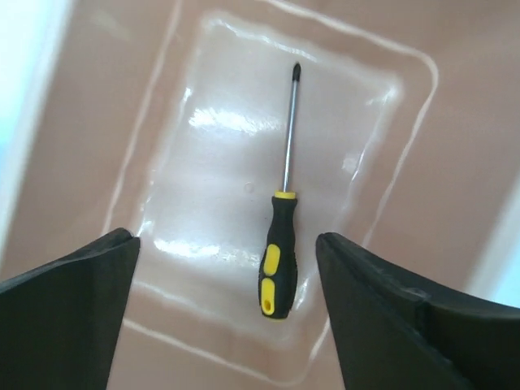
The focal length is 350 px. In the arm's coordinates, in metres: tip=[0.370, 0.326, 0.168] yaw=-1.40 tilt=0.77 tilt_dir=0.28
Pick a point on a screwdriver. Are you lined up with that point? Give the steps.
Screwdriver: at (280, 244)
Where the gripper would land, going straight down: (245, 198)
Error right in the picture ≈ 0.030 m
Error up in the picture ≈ -0.035 m
Picture right, in the arm's axes = (cos(yaw), sin(yaw)) = (cos(-1.40), sin(-1.40)) = (0.170, -0.985)
Picture up, in the arm's axes = (-sin(yaw), cos(yaw)) = (0.985, 0.170)
Move = error right × picture right + error up × picture up = 0.030 × (0.170, -0.985) + (-0.035) × (0.985, 0.170) = (-0.029, -0.036) m
New position = tip + move = (0.370, 0.326) + (-0.029, -0.036) = (0.341, 0.290) m
Length of the move = √((-0.029)² + (-0.036)²) = 0.046 m
Lined up (within 0.02 m)? 0.046 ≥ 0.02, so no
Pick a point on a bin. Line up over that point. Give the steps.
Bin: at (85, 145)
Where the gripper would land, going straight down: (245, 198)
Error right in the picture ≈ -0.096 m
Error up in the picture ≈ 0.040 m
Picture right, in the arm's axes = (cos(yaw), sin(yaw)) = (cos(-1.40), sin(-1.40)) = (0.170, -0.985)
Picture up, in the arm's axes = (-sin(yaw), cos(yaw)) = (0.985, 0.170)
Move = error right × picture right + error up × picture up = -0.096 × (0.170, -0.985) + 0.040 × (0.985, 0.170) = (0.023, 0.101) m
New position = tip + move = (0.370, 0.326) + (0.023, 0.101) = (0.393, 0.427) m
Length of the move = √(0.023² + 0.101²) = 0.104 m
Lined up to begin with (within 0.02 m)? 0.104 ≥ 0.02, so no
